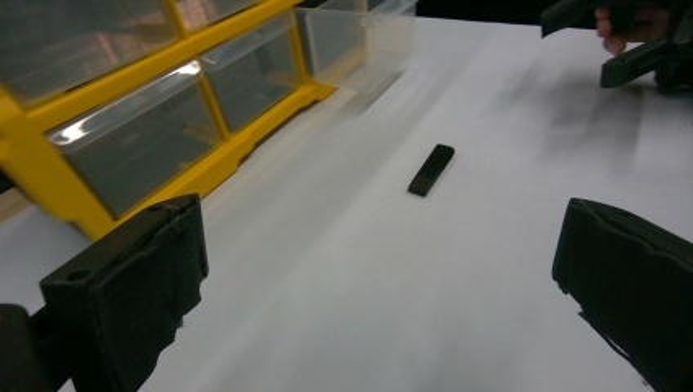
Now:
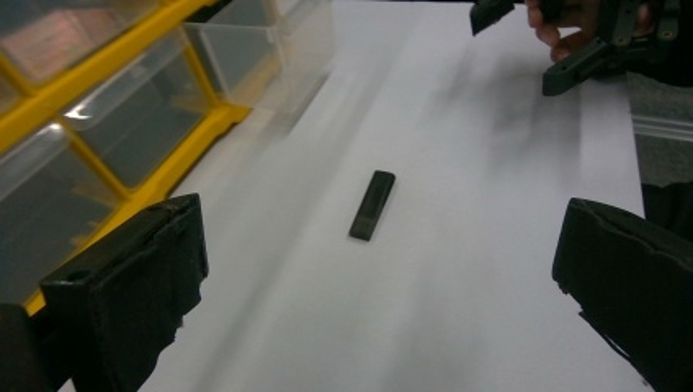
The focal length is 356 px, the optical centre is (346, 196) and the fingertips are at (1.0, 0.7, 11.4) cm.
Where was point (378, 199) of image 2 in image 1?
[437, 166]
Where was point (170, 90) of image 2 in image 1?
[269, 67]
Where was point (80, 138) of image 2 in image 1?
[207, 77]
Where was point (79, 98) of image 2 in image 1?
[213, 48]
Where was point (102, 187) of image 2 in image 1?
[211, 124]
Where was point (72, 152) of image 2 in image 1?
[198, 89]
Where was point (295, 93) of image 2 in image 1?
[376, 79]
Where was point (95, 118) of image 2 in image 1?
[221, 65]
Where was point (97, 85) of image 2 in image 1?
[227, 41]
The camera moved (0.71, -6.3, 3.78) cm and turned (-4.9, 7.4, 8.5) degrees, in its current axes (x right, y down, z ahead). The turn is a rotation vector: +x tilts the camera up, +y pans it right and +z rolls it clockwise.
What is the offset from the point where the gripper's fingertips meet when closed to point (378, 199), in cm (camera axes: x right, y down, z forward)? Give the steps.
Match in image 1: (437, 166)
Lens distortion: small
With the camera's turn undone = (437, 166) rotated by (4.9, -7.4, -8.5) degrees = (383, 127)
Disparity in y = 127 - 199 = -72 px
Pixels from centre = 127 - 196 = -69 px
Depth = (focal length × move down - pixels from centre × move ahead) / disparity = (356 × (-6.3) - (-69) × 3.78) / (-72) = (-2242.8 - (-260.82)) / (-72) = -1981.98 / (-72) = 27.5 cm
Right of the camera = (x - centre x) × depth / focal length = (378 - 346) × 27.5 / 356 = 2.5 cm
Down from the camera = (y - centre y) × depth / focal length = (199 - 196) × 27.5 / 356 = 0.2 cm
Offset = (right, down, depth) - fingertips = (2.5, 0.2, 27.5) - (1.0, 0.7, 11.4) = (1.5, -0.5, 16.1) cm
Between the fingers? no
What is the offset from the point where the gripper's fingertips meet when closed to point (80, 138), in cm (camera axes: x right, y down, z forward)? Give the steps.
Match in image 1: (207, 77)
Lens distortion: small
With the camera's turn undone = (207, 77) rotated by (4.9, -7.4, -8.5) degrees = (125, 61)
Disparity in y = 61 - 138 = -77 px
Pixels from centre = 61 - 196 = -135 px
Depth = (focal length × move down - pixels from centre × move ahead) / disparity = (356 × (-6.3) - (-135) × 3.78) / (-77) = (-2242.8 - (-510.3)) / (-77) = -1732.5 / (-77) = 22.5 cm
Right of the camera ≈ -17.0 cm
Down from the camera ≈ -3.7 cm
Offset = (right, down, depth) - fingertips = (-17.0, -3.7, 22.5) - (1.0, 0.7, 11.4) = (-18.0, -4.4, 11.1) cm
Between the fingers? no
